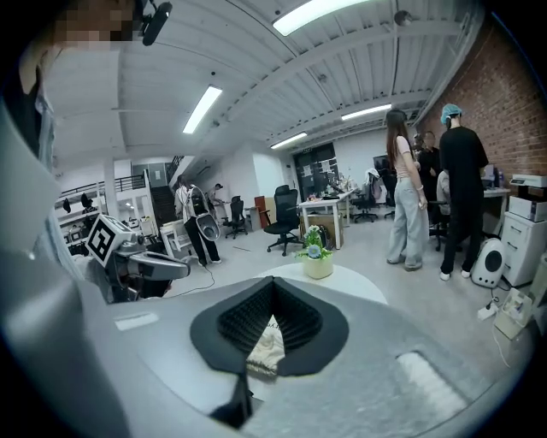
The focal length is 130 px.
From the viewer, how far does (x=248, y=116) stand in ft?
8.171

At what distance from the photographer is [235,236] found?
351.9 cm

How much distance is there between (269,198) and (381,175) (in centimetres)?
299.4

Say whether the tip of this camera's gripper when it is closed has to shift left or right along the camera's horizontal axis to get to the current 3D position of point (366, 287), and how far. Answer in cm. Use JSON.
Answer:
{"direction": "right", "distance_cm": 29.3}

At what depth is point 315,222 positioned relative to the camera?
2.034 m

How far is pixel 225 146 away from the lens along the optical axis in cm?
373.4

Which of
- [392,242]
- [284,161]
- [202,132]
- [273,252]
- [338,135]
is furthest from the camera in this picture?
[284,161]

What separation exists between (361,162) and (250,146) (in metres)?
3.693

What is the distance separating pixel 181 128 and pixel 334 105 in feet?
11.517

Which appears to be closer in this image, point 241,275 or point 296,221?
point 241,275

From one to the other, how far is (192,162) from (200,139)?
111.5 centimetres

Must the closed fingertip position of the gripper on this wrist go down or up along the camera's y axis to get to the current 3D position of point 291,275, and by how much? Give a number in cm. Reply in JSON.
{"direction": "down", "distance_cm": 18.9}

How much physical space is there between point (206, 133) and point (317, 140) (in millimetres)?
3587

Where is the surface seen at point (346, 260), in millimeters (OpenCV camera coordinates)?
(952, 603, 1493)

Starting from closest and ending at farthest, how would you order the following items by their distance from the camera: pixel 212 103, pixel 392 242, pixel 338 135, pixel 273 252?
1. pixel 392 242
2. pixel 212 103
3. pixel 273 252
4. pixel 338 135

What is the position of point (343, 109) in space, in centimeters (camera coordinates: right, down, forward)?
(171.5, -255.0, 242.6)

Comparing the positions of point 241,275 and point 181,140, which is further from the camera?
point 181,140

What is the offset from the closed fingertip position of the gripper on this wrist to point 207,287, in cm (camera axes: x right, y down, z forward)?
(-84.2, 88.9, 132.7)

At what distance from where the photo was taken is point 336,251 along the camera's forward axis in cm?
176.2

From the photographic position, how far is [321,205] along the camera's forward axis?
1.797m

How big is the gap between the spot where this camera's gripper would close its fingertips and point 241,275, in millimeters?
1767

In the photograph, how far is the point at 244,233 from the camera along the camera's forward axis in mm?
3682

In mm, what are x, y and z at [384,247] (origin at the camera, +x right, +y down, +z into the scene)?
(1588, 481, 1485)

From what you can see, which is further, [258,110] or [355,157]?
[355,157]

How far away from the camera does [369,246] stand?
1630 mm

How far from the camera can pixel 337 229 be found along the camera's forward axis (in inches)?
69.61

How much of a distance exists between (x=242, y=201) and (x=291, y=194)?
1.767 m
